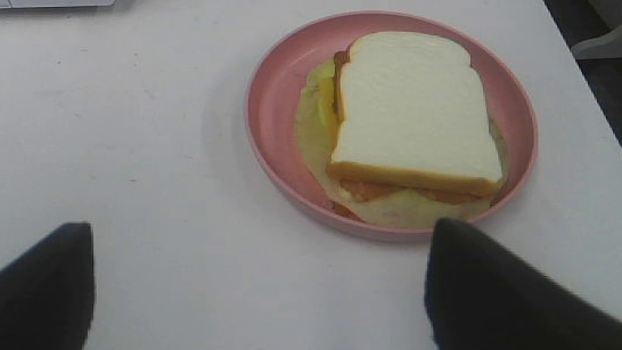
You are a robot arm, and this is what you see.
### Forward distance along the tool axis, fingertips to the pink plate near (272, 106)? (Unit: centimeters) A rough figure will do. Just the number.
31

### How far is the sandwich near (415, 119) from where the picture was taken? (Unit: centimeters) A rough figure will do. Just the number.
38

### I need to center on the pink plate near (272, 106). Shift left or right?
right

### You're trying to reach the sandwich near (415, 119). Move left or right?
right

